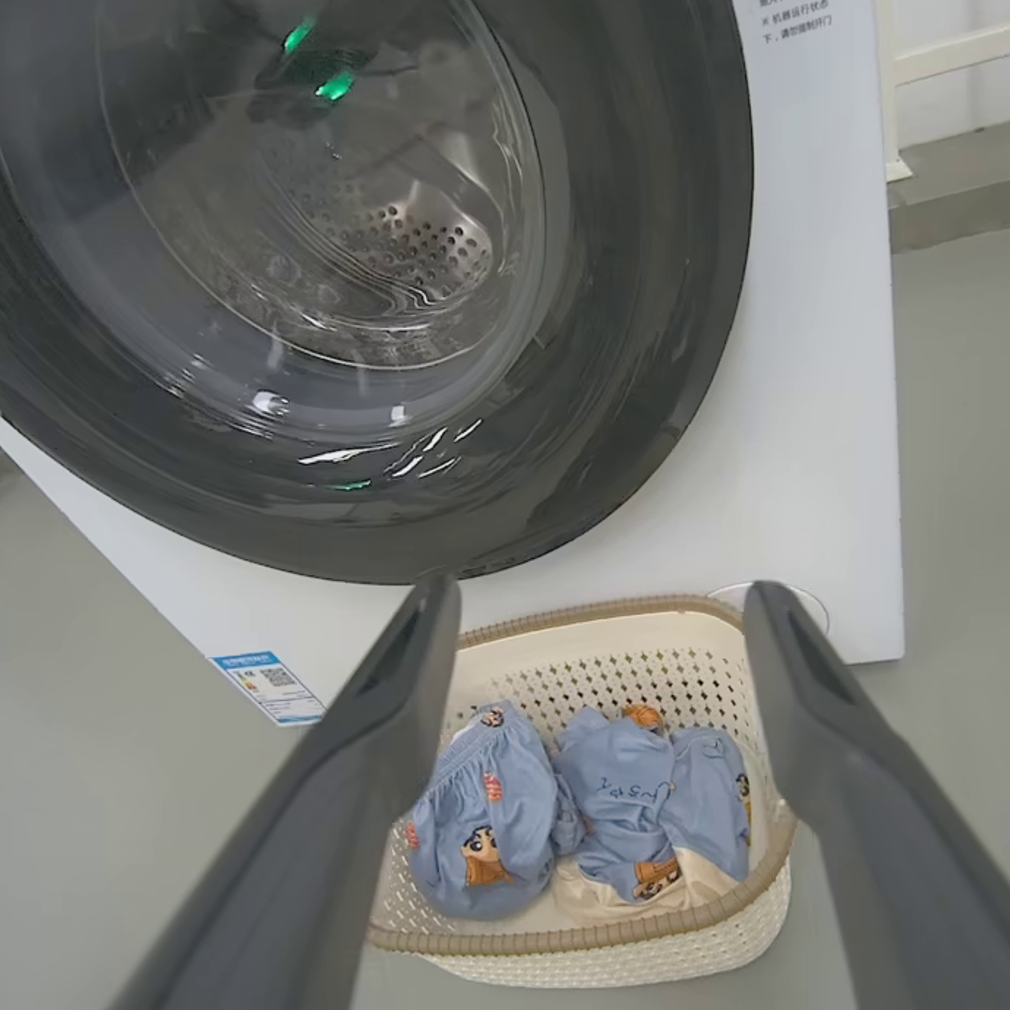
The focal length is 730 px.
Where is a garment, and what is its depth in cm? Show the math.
Pixel: (492, 829)
Endpoints: (422, 890), (549, 762)
Apparent size = √((549 - 422)² + (890 - 762)²) = 180 px
Real size ≈ 11.1 cm
Depth = focal length · real size / apparent size = 730 · 11.1 / 180 = 45.0 cm
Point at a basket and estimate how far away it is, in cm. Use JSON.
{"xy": [655, 653], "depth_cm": 52.5}
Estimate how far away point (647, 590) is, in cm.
51.5
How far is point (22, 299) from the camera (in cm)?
40.1
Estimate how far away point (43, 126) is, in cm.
36.3
